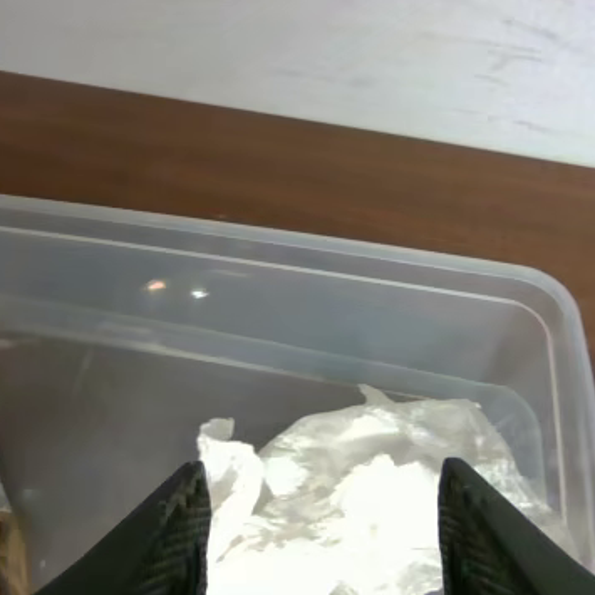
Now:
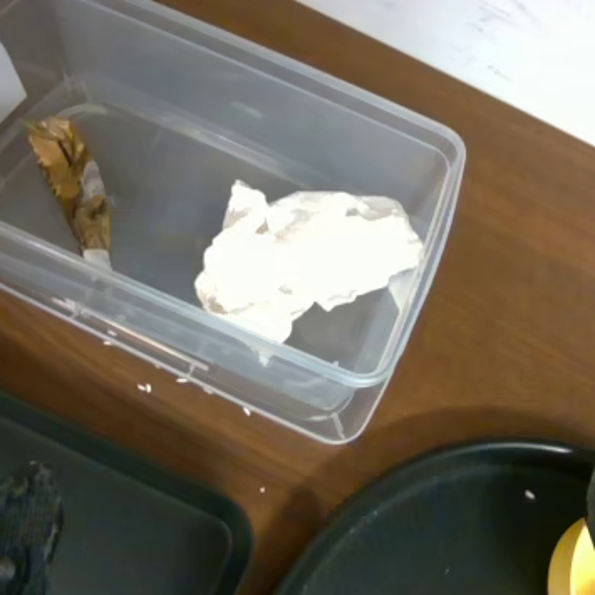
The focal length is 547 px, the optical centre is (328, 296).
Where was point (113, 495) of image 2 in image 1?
out of view
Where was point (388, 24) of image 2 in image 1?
[367, 107]
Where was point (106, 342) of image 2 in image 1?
out of view
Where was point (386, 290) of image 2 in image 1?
hidden
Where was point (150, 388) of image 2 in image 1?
out of view
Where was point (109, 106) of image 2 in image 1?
[14, 334]
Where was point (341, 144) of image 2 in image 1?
[352, 316]
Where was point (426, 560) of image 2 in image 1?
out of view
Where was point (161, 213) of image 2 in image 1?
[108, 490]
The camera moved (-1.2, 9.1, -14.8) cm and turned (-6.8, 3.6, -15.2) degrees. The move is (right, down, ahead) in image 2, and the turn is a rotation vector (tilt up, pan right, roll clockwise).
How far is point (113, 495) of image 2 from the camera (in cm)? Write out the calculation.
Match in image 1: out of view, so can't triangulate
Depth by eye ≈ 31.4 cm
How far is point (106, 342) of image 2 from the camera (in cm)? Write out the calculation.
Match in image 1: out of view, so can't triangulate
Depth by eye ≈ 35.6 cm
